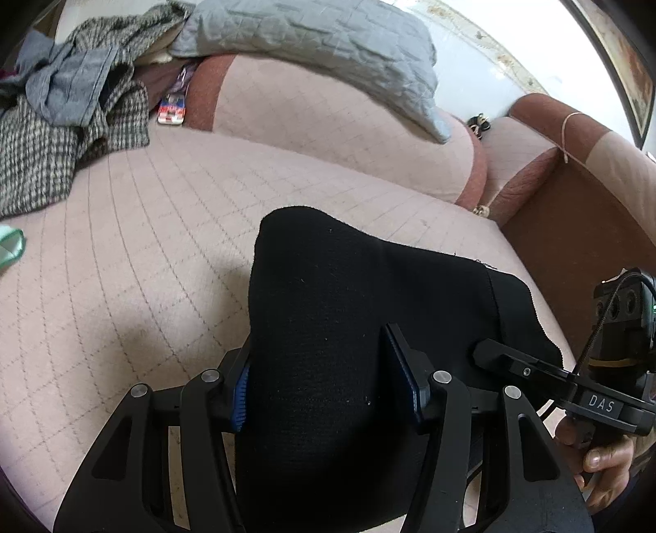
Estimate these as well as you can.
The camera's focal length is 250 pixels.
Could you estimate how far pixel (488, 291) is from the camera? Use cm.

14.4

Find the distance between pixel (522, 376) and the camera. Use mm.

102

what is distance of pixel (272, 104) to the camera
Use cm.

42.3

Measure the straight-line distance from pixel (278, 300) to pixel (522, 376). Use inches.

5.6

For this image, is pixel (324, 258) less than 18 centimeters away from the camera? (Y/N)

Y

